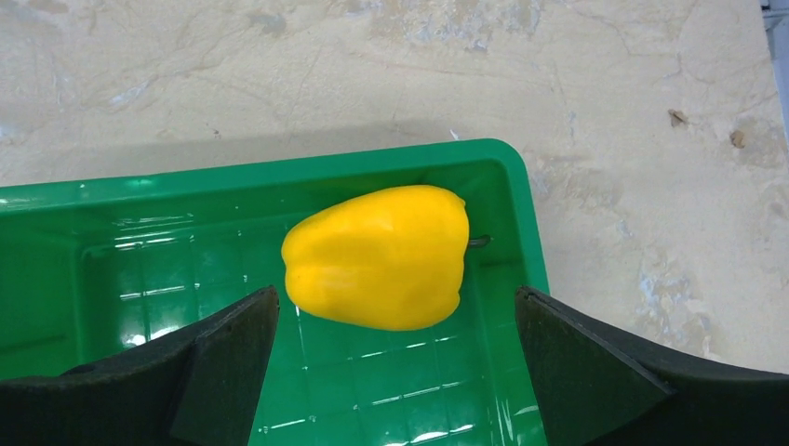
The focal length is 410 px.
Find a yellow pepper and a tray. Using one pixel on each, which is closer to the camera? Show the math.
Yellow pepper: pixel (373, 253), depth ~ 17.8 cm
Tray: pixel (132, 253), depth ~ 21.5 cm
Compare the depths: 17.8 < 21.5
Closer to the camera: yellow pepper
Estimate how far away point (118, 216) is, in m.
0.182
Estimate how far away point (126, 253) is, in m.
0.215
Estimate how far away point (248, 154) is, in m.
0.237
